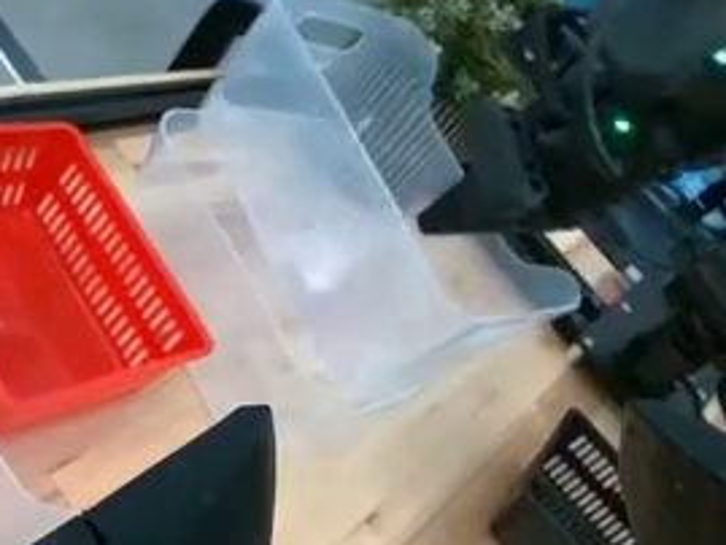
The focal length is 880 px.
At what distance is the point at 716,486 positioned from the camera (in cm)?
8.1

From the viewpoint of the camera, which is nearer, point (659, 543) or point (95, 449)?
point (659, 543)

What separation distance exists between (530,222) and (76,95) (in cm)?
30.1

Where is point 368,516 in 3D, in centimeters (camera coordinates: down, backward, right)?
(14.3, -50.9, 0.3)

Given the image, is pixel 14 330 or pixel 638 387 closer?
pixel 14 330

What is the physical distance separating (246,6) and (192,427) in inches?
15.59

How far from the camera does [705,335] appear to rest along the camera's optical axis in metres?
0.723

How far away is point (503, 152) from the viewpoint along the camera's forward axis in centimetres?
41.5

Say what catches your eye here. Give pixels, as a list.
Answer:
- basket [360,203]

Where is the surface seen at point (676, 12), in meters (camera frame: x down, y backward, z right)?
(-0.111, -0.372, 0.133)

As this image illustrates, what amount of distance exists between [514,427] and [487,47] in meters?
0.279

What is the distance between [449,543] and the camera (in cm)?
53.2

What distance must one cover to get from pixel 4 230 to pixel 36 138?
2.15 inches

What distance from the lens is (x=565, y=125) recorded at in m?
0.428

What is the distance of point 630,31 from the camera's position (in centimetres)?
38.7

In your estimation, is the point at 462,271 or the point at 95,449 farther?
the point at 462,271

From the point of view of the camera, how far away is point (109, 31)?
7.549ft

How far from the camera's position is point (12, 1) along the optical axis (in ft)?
6.996
